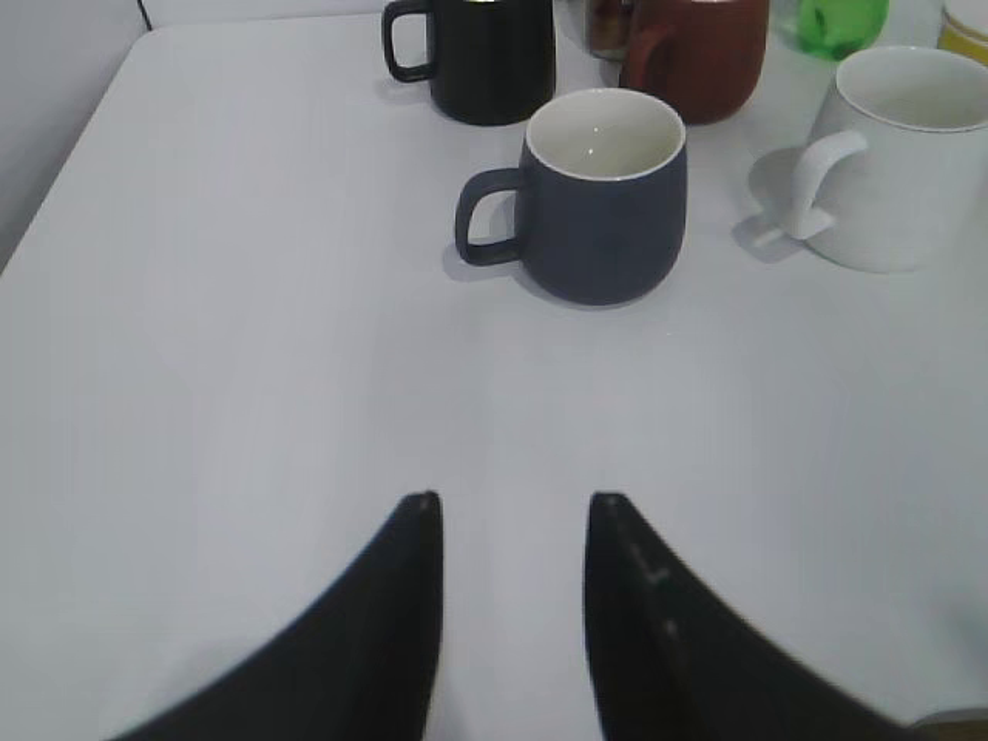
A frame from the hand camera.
- by how far is the white mug above or below the gripper axis in the wrist cam image
- up: 0.7 in
- To center the gripper on the white mug, go left or right?
- right
- would 20 in of forward travel leave the gripper short of the white mug
Return a boolean.
- false
